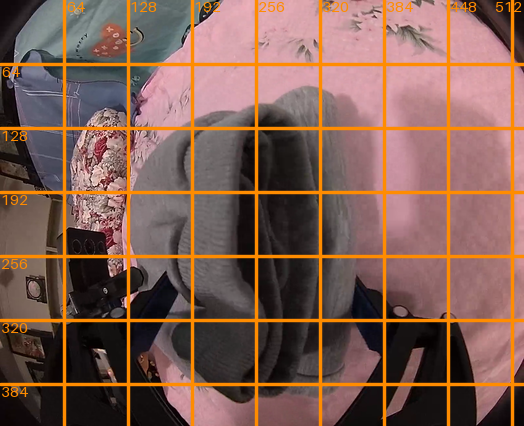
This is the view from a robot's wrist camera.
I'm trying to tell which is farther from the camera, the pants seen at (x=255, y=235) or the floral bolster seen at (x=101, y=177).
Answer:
the floral bolster
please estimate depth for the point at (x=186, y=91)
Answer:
approximately 294 millimeters
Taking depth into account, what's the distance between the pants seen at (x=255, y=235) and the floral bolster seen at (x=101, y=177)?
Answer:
approximately 603 millimeters
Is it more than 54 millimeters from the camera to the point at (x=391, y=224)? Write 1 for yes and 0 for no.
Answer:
1
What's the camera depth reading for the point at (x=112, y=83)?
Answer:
approximately 372 millimeters
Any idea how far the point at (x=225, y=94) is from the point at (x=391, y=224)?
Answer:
approximately 232 millimeters
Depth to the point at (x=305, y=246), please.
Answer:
approximately 86 millimeters
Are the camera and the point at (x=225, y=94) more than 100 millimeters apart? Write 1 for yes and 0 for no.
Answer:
1
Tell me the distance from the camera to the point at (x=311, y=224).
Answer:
approximately 86 millimeters
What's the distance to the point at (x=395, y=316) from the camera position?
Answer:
approximately 60 millimeters
